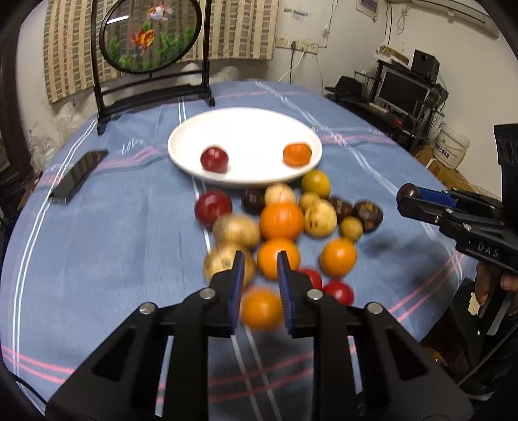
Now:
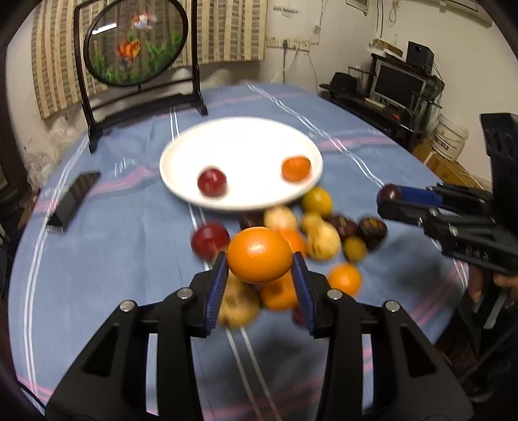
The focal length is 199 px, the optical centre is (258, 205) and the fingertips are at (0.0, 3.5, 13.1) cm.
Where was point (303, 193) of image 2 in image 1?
[303, 174]
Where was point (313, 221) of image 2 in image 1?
[312, 199]
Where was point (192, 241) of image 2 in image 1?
[195, 209]
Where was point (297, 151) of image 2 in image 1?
[299, 139]
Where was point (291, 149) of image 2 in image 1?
[293, 137]
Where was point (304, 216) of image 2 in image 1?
[303, 195]
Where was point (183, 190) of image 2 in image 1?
[187, 165]
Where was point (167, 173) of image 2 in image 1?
[174, 150]
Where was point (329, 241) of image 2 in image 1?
[326, 218]
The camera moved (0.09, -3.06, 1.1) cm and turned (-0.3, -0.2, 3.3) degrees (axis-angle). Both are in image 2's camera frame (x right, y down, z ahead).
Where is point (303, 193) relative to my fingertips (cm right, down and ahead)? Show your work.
Same point in image 1: (303, 174)
Lens distortion: small
Corrected for the turn = (303, 174) rotated by (0.3, 0.2, -3.3) degrees = (302, 170)
Shift in y = 170 - 193 = -23 px
Pixels from centre = 170 - 205 = -35 px
Depth = (focal length · move down - pixels from centre · move ahead) / shift = (199 · (-3.06) - (-35) · 1.1) / (-23) = (-608.94 - (-38.5)) / (-23) = -570.44 / (-23) = 24.8 cm
Right of the camera = (x - centre x) · depth / focal length = (303 - 258) · 24.8 / 199 = 5.6 cm
Down from the camera = (y - centre y) · depth / focal length = (193 - 205) · 24.8 / 199 = -1.5 cm
Offset = (right, down, depth) - fingertips = (5.6, -1.5, 24.8) - (0.0, 3.5, 13.1) = (5.6, -5.0, 11.7) cm
Between the fingers? no
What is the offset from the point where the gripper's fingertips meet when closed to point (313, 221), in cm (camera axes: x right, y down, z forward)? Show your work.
Same point in image 1: (312, 199)
Lens distortion: small
Corrected for the turn = (312, 199) rotated by (0.3, 0.2, -3.3) degrees = (312, 195)
Shift in y = 195 - 221 = -26 px
Pixels from centre = 195 - 205 = -10 px
Depth = (focal length · move down - pixels from centre · move ahead) / shift = (199 · (-3.06) - (-10) · 1.1) / (-26) = (-608.94 - (-11)) / (-26) = -597.94 / (-26) = 23.0 cm
Right of the camera ≈ 6.5 cm
Down from the camera ≈ 1.8 cm
Offset = (right, down, depth) - fingertips = (6.5, 1.8, 23.0) - (0.0, 3.5, 13.1) = (6.5, -1.7, 9.9) cm
Between the fingers? no
